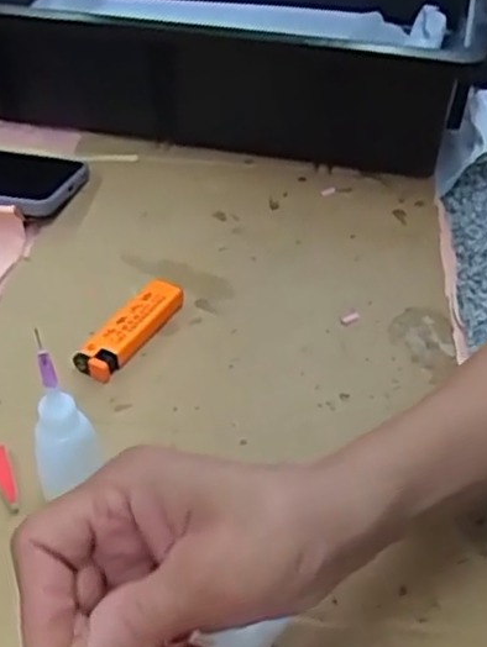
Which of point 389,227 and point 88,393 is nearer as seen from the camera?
point 88,393

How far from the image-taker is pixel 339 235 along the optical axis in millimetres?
561

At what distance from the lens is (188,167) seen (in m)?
0.625

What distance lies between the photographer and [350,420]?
0.428 metres

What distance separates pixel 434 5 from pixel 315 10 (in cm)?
11.7

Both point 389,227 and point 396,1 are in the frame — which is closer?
point 389,227

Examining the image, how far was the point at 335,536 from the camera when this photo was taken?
25.7 centimetres

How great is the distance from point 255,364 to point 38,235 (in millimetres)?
189

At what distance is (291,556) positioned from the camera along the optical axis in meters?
0.247

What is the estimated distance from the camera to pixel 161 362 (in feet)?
1.497

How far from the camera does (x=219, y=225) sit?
0.565 m

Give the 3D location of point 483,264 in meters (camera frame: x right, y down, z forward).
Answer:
(0.167, -0.039, 0.548)

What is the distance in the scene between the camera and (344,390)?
0.443m

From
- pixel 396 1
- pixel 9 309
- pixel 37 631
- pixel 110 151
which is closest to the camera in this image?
pixel 37 631

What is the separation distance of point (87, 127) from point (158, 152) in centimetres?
6.8

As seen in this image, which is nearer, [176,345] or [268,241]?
[176,345]

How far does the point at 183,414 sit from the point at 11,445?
0.298 ft

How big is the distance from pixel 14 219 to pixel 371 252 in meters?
0.243

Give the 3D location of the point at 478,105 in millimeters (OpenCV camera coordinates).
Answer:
(188, -171, 646)

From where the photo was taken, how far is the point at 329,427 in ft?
1.394

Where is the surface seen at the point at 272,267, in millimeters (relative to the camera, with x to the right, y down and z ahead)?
(20, -36, 533)

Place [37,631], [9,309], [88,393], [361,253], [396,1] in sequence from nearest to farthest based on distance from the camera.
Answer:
1. [37,631]
2. [88,393]
3. [9,309]
4. [361,253]
5. [396,1]

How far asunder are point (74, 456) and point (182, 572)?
0.132m
